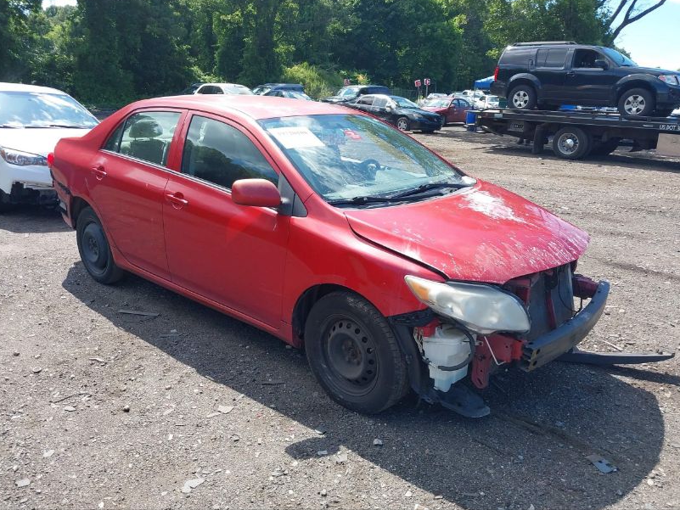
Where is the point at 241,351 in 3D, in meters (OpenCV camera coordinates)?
(-0.72, 0.71, 4.66)

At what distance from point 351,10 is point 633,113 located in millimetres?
46524

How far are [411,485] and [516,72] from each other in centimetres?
1638

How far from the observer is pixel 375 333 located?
354cm

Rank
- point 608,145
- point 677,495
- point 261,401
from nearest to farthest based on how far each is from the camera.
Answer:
1. point 677,495
2. point 261,401
3. point 608,145

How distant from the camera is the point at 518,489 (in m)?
3.16

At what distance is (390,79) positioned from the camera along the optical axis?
59998 mm

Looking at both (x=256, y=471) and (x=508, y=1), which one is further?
(x=508, y=1)

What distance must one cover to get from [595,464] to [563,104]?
1565 cm

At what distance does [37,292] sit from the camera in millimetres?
5820

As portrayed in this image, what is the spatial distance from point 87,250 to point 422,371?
3798mm

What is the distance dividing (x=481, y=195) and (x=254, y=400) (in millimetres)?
2070

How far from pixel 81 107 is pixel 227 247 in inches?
271

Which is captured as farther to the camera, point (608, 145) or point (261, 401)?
point (608, 145)

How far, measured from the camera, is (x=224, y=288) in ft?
14.6

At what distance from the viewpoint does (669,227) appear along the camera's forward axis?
28.6ft

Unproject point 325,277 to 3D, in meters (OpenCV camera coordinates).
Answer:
(-0.08, 0.13, 3.72)

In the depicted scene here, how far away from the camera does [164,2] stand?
37.1 metres

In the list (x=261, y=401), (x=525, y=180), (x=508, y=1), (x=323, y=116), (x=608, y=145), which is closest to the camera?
(x=261, y=401)

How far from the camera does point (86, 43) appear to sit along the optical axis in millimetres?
35310

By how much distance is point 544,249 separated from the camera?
12.2ft

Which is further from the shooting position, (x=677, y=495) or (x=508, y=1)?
(x=508, y=1)

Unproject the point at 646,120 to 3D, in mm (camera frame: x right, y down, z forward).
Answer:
(7123, -3137, 14842)
